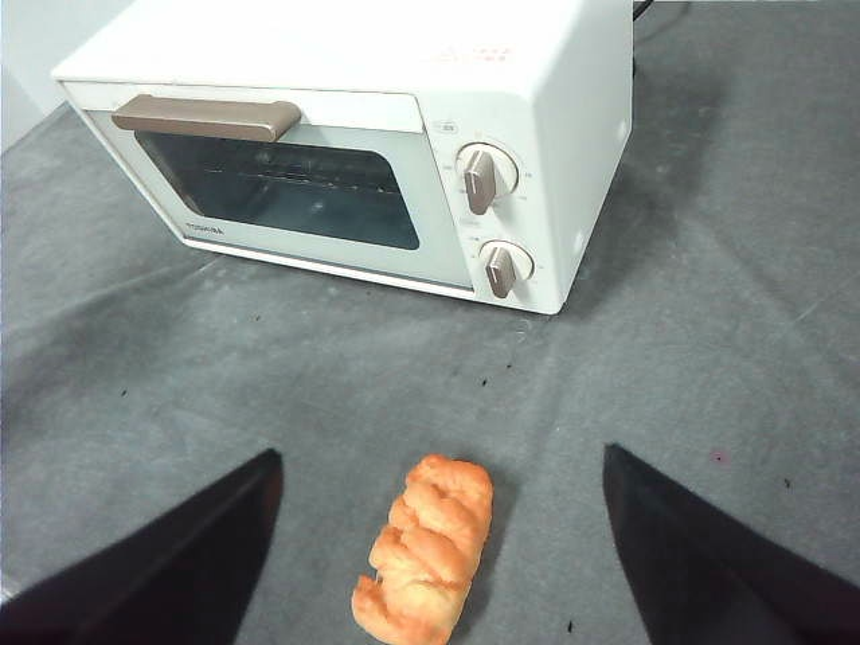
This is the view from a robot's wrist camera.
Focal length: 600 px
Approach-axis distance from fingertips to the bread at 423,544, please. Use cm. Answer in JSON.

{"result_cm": 16.2}

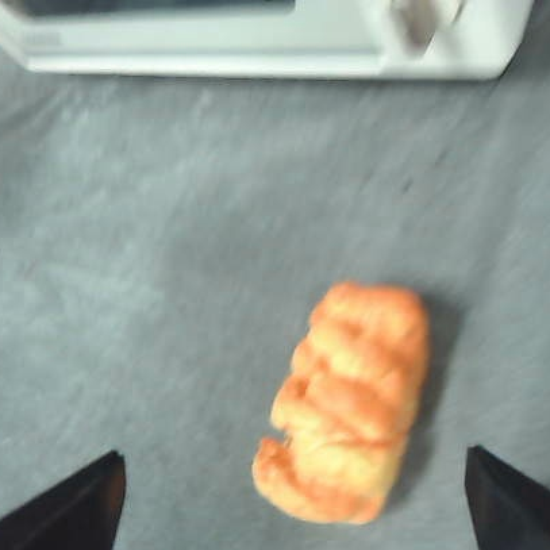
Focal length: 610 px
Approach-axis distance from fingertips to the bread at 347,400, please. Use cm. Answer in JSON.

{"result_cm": 11.9}

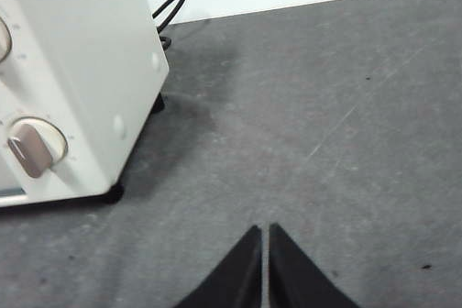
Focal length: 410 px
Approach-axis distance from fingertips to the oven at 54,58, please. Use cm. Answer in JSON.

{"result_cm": 14.4}

